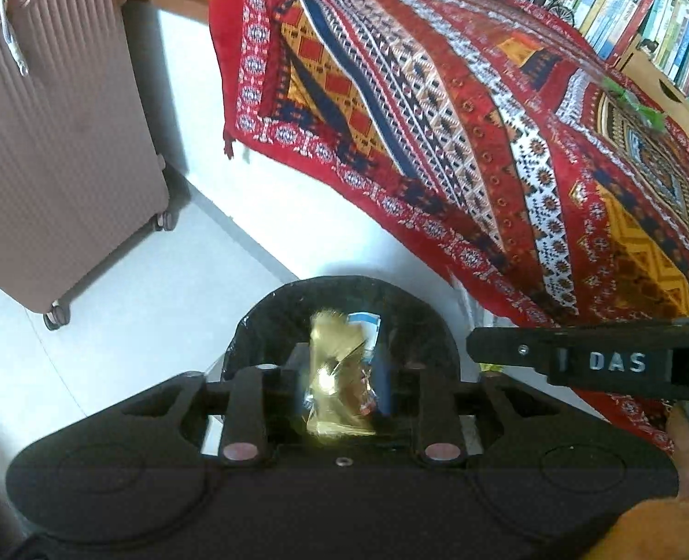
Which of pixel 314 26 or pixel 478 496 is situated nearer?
pixel 478 496

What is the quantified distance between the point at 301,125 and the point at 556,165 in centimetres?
28.8

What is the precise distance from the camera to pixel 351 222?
521 millimetres

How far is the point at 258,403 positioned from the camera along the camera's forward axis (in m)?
0.079

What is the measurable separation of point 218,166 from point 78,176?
1.016ft

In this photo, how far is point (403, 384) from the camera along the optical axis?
9.6 cm

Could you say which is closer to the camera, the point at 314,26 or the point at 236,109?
the point at 314,26

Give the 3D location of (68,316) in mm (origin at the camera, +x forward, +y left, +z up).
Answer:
(691, 724, -101)

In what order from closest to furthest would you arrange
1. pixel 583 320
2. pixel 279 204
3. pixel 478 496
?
pixel 478 496 < pixel 583 320 < pixel 279 204

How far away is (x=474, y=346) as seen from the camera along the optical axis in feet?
0.498

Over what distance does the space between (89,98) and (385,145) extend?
52.9 centimetres

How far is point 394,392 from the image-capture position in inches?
3.70

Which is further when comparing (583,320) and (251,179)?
(251,179)

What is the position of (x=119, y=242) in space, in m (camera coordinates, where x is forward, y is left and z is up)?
(0.738, 0.568, 0.092)

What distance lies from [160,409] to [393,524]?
6.5 centimetres

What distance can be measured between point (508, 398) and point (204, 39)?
59.4 cm

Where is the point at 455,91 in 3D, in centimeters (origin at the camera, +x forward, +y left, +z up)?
(24.3, -9.1, 15.4)

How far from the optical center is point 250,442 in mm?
63

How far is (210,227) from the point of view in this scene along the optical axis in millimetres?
880

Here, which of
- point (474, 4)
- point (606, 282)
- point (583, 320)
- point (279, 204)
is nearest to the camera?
point (606, 282)

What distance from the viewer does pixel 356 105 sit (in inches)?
12.15

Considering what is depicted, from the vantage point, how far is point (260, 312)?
1.368ft

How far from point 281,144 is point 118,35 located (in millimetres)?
384
